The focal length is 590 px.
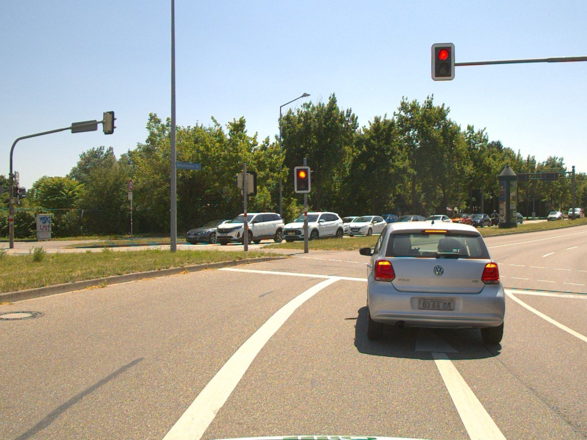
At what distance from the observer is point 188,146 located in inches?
1604

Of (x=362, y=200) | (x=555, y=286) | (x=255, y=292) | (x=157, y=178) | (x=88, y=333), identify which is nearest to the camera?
(x=88, y=333)

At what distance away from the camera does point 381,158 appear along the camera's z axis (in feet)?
186

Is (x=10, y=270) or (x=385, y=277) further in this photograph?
(x=10, y=270)

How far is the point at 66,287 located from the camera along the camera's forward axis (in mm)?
11502

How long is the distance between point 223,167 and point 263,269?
79.2ft

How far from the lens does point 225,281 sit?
13919 millimetres

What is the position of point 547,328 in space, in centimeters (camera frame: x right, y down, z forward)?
(358, 146, 833)

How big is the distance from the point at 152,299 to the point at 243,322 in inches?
116

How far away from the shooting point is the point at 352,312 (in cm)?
971

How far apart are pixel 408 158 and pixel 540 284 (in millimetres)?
48907

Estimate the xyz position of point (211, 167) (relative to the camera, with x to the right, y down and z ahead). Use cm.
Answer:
(-568, -350, 4100)

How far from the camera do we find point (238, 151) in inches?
1573

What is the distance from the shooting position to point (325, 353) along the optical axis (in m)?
6.73

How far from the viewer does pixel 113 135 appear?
27166 millimetres

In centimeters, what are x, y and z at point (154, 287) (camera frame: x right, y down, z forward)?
(-295, 136, 1258)

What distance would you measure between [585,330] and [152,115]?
36.3m

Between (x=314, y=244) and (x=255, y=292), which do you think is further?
(x=314, y=244)

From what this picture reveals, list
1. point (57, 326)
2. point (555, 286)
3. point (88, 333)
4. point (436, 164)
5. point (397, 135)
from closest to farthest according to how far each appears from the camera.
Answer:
point (88, 333), point (57, 326), point (555, 286), point (397, 135), point (436, 164)

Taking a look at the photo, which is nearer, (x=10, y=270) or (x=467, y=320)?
(x=467, y=320)

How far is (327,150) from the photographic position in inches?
1875

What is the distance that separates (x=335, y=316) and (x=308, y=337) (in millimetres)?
1753

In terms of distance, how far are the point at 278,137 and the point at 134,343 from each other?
43.7 meters
